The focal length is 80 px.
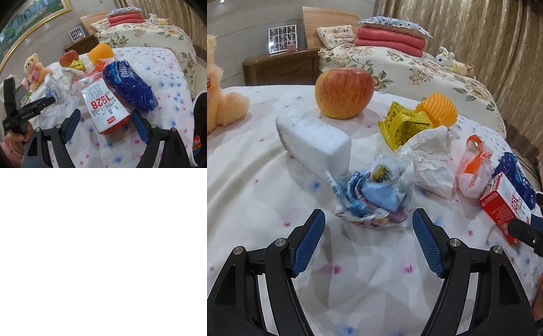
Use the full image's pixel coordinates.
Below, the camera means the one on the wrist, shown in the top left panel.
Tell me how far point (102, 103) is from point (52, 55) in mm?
1607

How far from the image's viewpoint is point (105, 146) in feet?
0.317

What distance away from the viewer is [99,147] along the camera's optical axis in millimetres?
97

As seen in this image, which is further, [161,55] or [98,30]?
[98,30]

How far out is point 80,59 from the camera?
1.190 feet

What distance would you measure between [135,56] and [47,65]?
1604 millimetres

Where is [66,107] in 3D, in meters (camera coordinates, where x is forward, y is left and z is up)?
(0.175, 0.096, -0.047)

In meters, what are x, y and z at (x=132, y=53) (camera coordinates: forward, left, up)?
(0.241, -0.090, 0.120)

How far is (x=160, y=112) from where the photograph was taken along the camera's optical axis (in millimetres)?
100

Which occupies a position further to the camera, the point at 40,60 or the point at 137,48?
the point at 40,60

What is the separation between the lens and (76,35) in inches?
43.96

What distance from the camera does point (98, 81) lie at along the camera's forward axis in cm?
14.0

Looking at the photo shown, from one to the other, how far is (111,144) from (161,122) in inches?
3.22

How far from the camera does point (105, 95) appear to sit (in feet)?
0.392

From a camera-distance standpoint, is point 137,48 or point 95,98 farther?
point 137,48

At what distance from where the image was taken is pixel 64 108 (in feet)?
0.569

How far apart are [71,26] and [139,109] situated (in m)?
1.717
